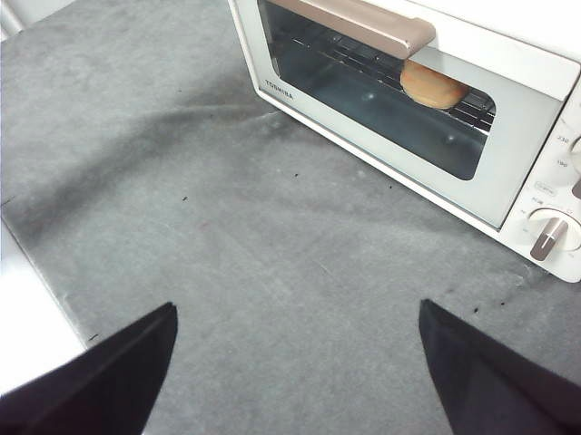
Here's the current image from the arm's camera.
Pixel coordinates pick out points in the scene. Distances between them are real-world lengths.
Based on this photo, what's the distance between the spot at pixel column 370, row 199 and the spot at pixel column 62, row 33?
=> 58.3 cm
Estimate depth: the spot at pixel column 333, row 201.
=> 41.2 cm
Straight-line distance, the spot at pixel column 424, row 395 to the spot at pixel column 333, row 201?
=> 19.1 cm
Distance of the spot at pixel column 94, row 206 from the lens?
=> 45.2 cm
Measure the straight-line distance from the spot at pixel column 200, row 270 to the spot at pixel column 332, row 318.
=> 13.5 cm
